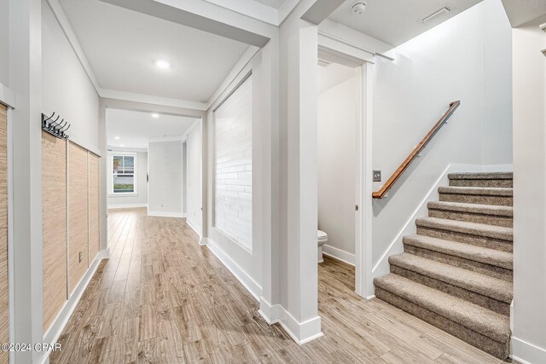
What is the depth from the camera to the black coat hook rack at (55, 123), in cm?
170.9
